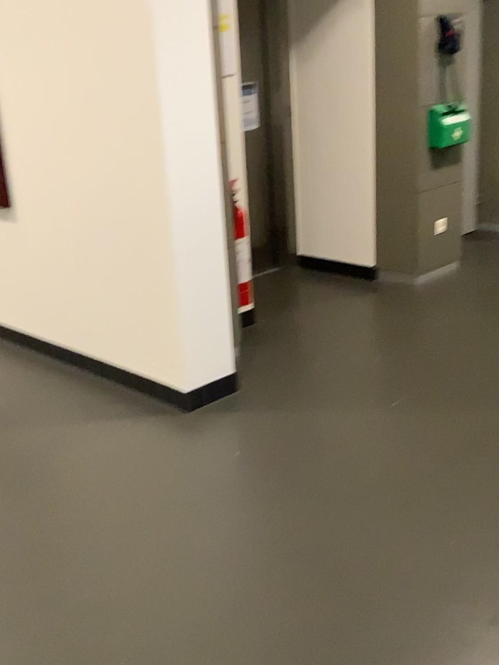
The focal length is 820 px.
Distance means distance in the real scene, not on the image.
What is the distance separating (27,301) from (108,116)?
1301mm

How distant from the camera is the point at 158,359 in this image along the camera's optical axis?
355cm

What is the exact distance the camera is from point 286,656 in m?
2.13

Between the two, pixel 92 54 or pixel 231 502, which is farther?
pixel 92 54

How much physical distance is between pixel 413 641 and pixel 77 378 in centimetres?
236

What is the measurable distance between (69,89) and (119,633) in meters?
2.28

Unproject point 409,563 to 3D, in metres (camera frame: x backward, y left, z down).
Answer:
(-2.49, -0.47, 0.69)

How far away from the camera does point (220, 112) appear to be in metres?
4.30

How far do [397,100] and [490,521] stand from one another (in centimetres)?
298

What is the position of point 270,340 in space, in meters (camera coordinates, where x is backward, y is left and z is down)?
(-4.48, -0.11, 0.04)

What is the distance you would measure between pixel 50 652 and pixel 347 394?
1930 mm

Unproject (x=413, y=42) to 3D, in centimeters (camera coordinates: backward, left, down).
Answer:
(-488, -97, -172)

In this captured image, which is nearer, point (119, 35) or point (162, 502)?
point (162, 502)

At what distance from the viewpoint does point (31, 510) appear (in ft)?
9.48

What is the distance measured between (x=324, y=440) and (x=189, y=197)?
1140 mm

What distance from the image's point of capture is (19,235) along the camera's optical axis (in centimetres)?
413

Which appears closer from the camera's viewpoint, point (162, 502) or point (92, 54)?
point (162, 502)

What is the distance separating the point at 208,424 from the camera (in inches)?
138

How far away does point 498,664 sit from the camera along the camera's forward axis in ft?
6.79

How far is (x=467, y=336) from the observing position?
173 inches

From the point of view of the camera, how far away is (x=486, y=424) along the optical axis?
11.1 ft
